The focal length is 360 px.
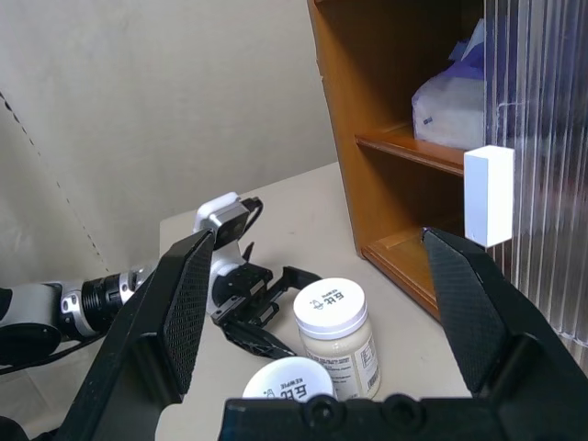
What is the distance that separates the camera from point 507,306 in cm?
7.2

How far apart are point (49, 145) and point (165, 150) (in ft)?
0.776

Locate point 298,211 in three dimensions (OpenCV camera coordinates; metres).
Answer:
(0.014, -0.013, 0.567)

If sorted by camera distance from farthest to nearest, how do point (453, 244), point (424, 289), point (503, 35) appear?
point (424, 289)
point (503, 35)
point (453, 244)

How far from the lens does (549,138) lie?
0.548 ft

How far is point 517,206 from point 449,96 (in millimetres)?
108

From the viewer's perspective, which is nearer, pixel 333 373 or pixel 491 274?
pixel 491 274

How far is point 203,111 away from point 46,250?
48.5 centimetres

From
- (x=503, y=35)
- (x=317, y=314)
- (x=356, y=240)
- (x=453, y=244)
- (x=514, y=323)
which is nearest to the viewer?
(x=514, y=323)

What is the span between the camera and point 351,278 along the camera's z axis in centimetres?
39.9

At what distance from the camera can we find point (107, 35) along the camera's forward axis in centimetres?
71.8

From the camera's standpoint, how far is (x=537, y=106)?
167 millimetres

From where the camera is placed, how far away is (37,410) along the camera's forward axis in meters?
0.910

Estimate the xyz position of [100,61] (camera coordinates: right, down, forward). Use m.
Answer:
(-0.383, -0.323, 0.731)

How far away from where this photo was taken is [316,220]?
533mm

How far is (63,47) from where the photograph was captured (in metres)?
0.708

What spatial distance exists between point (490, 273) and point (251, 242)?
0.446 metres

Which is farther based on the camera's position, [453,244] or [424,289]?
[424,289]

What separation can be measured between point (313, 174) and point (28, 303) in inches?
18.85

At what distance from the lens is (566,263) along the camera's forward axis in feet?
0.593

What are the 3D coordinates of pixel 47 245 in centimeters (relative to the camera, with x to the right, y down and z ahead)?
(-55.7, 5.9, 82.9)

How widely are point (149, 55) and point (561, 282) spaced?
31.53 inches

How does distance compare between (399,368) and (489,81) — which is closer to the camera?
(489,81)
